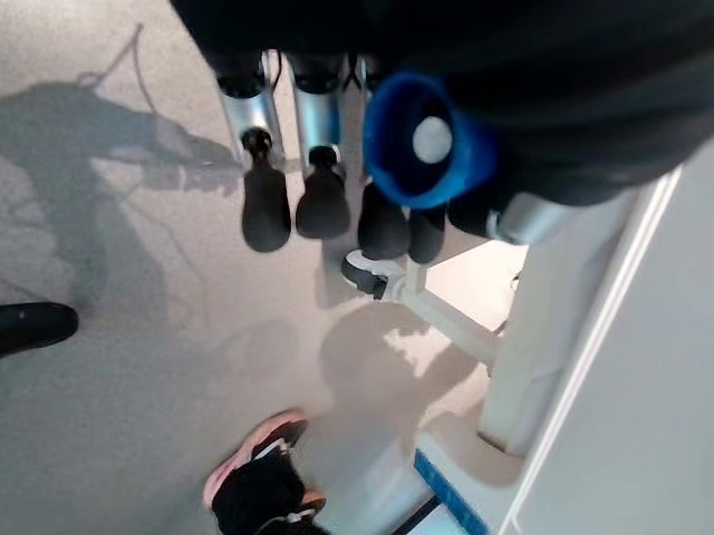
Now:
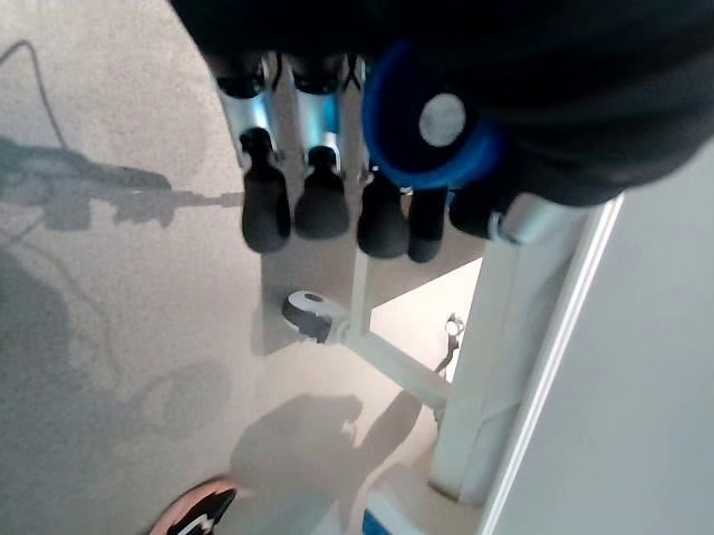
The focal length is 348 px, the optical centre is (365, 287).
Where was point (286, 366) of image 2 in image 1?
[347, 317]
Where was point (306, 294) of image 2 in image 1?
[363, 254]
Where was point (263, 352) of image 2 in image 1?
[326, 306]
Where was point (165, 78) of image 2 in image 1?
hidden
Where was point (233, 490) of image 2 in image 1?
[306, 421]
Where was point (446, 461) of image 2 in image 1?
[492, 415]
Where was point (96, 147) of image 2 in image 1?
[171, 121]
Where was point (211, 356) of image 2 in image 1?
[281, 307]
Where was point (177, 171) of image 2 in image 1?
hidden
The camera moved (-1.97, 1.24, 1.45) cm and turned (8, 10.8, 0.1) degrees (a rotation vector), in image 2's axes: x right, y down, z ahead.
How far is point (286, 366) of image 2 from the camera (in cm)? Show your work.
Same point in image 1: (347, 317)
Lens distortion: small
Corrected for the turn = (347, 317) rotated by (-8, -10.8, -0.1) degrees = (279, 369)
Disparity in x = 279 - 286 = -7 px, too small to triangulate
Depth by eye: about 79.8 cm
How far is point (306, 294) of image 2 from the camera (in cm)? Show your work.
Same point in image 1: (363, 254)
Lens distortion: small
Corrected for the turn = (363, 254) rotated by (-8, -10.8, -0.1) degrees = (297, 303)
Disparity in x = 297 - 306 = -9 px, too small to triangulate
Depth by eye: about 67.5 cm
